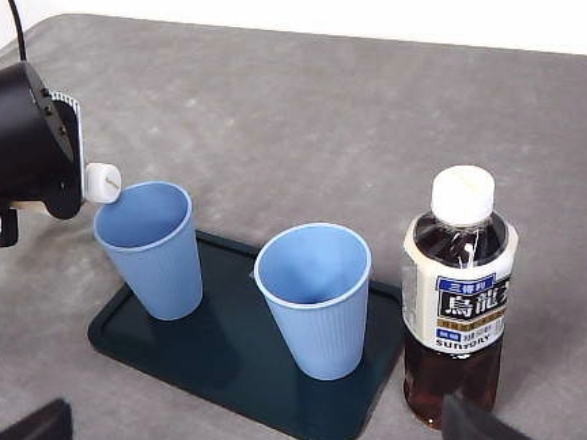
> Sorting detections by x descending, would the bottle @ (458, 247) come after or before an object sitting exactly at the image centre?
before
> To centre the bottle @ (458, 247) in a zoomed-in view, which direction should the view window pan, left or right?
right
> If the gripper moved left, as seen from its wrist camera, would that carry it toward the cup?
yes
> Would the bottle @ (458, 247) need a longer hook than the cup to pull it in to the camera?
no
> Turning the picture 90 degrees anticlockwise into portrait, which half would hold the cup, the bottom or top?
bottom
